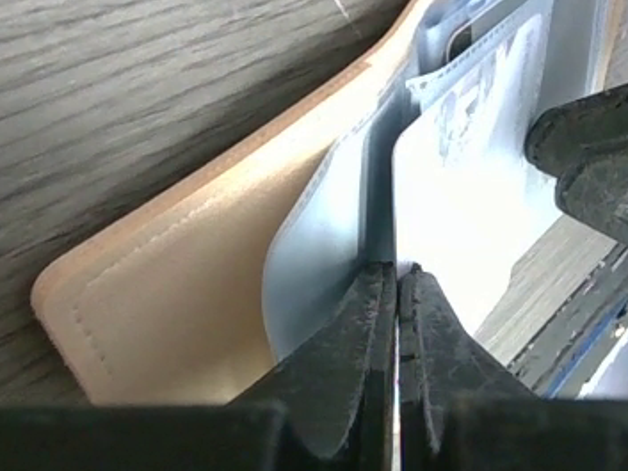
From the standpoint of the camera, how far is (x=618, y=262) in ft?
1.231

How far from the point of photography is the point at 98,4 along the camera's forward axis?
87 mm

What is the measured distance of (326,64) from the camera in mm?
123

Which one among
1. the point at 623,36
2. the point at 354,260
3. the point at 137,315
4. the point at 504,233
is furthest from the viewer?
the point at 623,36

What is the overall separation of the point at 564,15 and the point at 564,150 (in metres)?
0.031

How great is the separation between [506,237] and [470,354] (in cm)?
10.4

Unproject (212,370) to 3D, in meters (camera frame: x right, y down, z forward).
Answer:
(-0.015, 0.021, 0.123)

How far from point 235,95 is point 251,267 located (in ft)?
0.087

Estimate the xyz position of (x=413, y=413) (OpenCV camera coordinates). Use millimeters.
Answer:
(10, 17, 76)

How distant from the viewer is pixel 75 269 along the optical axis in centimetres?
9.7

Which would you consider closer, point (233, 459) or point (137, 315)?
point (233, 459)

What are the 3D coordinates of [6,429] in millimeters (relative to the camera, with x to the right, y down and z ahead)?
(-13, 8, 36)

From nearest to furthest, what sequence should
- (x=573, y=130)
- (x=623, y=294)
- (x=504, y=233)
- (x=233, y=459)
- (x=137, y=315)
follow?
(x=233, y=459) → (x=137, y=315) → (x=573, y=130) → (x=504, y=233) → (x=623, y=294)

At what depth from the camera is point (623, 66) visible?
24.4cm

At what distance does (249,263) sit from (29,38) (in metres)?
0.049

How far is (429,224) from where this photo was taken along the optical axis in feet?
0.498

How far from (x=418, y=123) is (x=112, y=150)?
2.26 inches

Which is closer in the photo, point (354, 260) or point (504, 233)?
point (354, 260)

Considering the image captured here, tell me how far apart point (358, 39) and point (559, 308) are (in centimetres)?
22.4

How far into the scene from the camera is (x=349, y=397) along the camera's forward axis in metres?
0.083

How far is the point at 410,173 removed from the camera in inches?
5.41

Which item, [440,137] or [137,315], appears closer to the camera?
[137,315]

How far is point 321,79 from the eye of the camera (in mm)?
123
